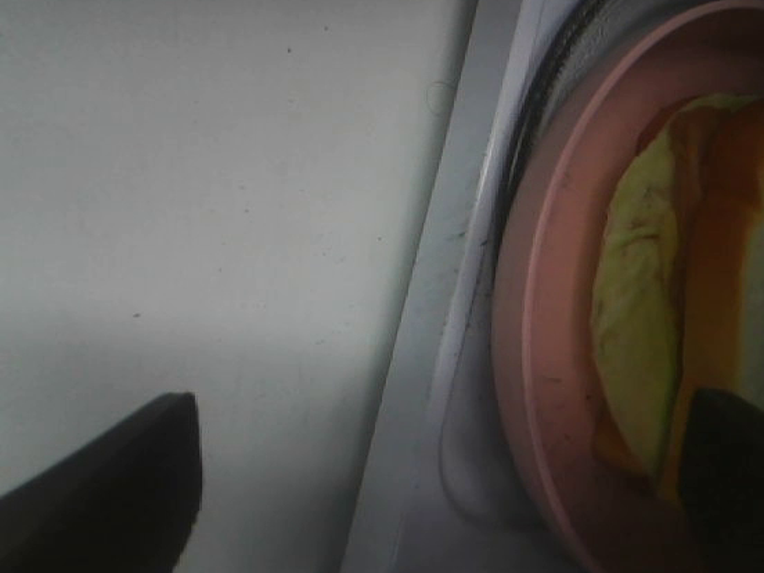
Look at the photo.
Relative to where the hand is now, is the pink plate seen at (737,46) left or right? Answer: right
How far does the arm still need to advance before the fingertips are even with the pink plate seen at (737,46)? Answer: 14.4 centimetres
